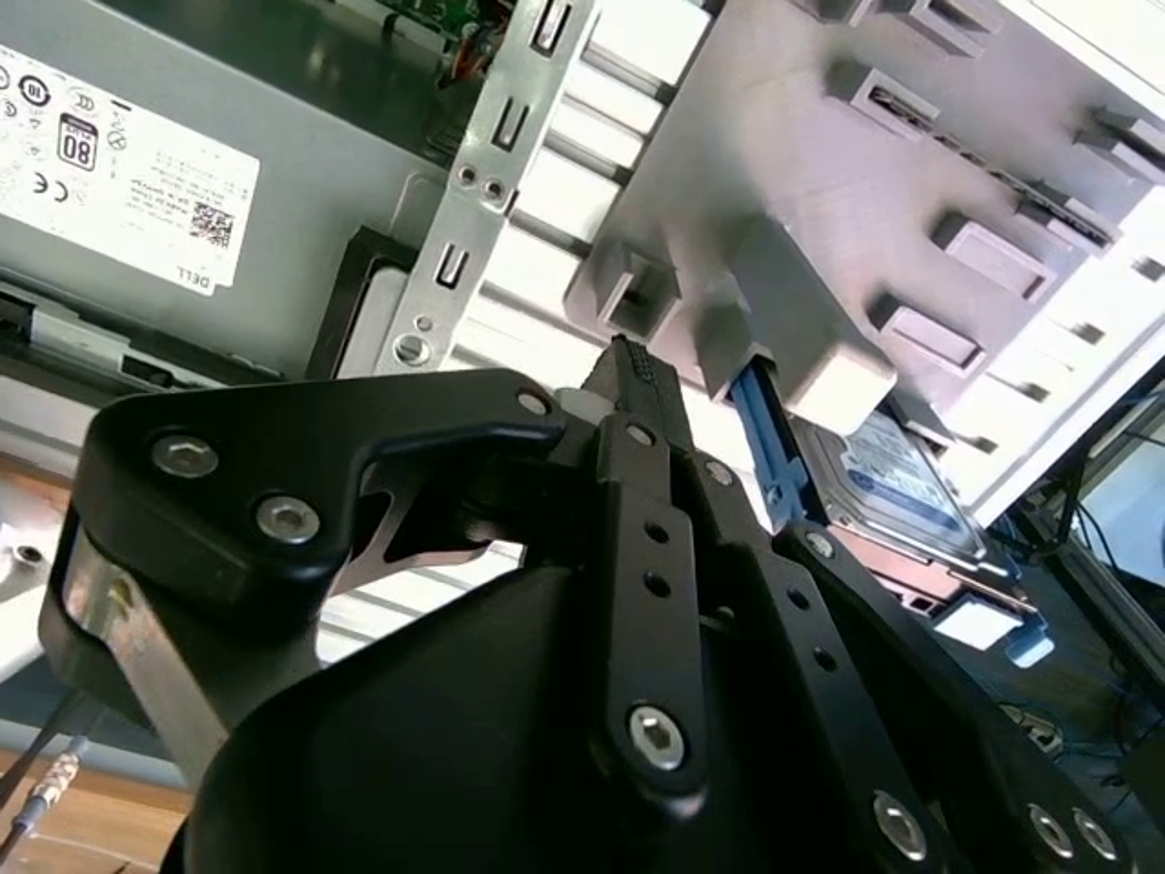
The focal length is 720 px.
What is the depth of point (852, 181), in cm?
32.7
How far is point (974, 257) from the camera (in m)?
0.336
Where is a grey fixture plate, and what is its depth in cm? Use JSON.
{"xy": [754, 137], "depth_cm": 31.8}
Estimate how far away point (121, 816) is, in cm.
81.9
